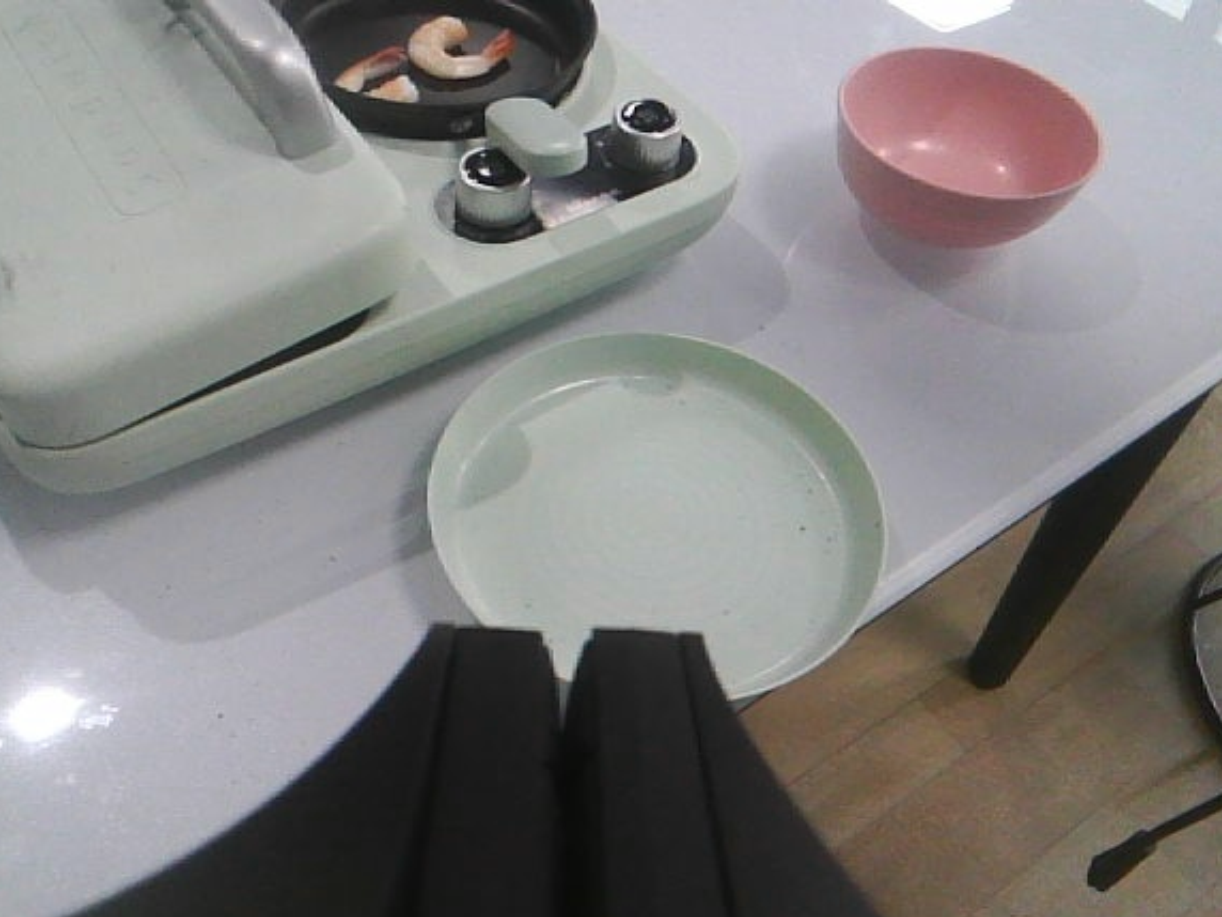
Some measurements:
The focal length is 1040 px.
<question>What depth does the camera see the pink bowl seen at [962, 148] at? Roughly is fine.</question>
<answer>58 cm</answer>
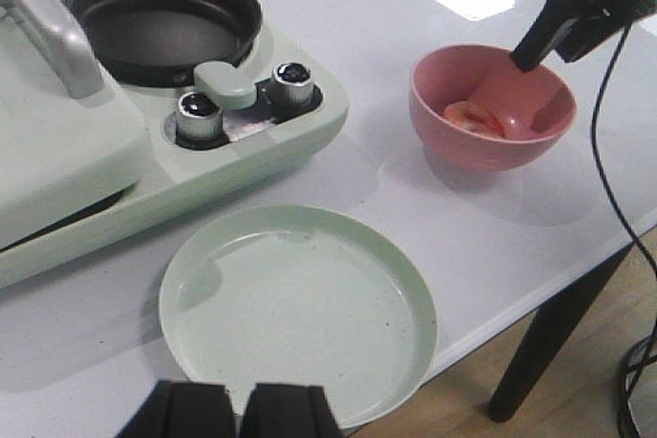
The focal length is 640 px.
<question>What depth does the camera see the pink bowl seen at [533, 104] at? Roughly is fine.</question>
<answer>56 cm</answer>
